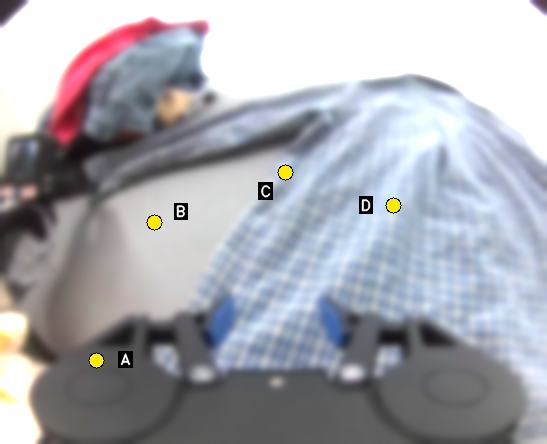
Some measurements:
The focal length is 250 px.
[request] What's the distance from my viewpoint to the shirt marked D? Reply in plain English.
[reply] Around 9 inches.
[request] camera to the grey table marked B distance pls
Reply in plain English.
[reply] Roughly 11 inches from the viewpoint.
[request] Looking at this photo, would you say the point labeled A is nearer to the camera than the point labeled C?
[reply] yes
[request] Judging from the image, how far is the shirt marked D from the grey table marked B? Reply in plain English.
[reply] Best guess: 11 inches.
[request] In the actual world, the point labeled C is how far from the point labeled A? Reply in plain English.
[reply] I'd say 11 inches.
